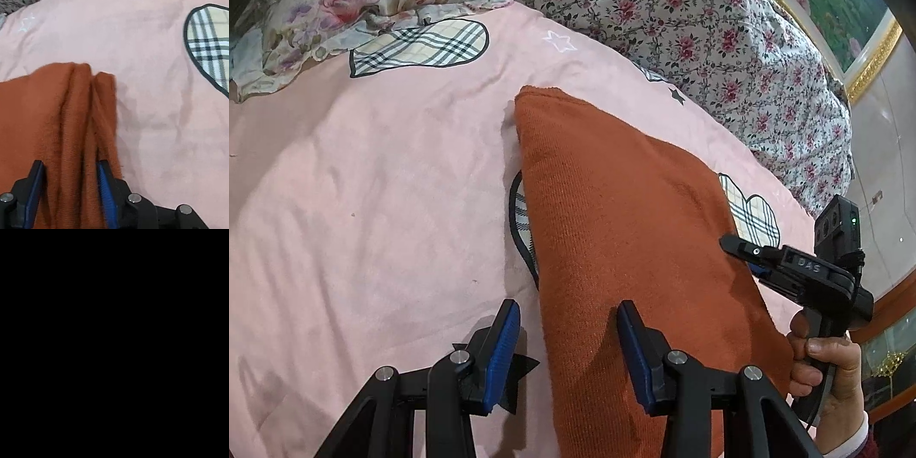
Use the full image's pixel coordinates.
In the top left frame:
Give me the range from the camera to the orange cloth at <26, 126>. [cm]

~12.6 centimeters.

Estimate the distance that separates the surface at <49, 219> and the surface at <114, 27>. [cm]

~21.6 centimeters.

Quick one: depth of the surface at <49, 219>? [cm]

~8.8 centimeters.

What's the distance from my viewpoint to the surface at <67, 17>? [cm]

~25.6 centimeters.

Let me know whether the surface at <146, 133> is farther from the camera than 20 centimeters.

No.

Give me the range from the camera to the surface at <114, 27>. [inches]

~8.2 inches.

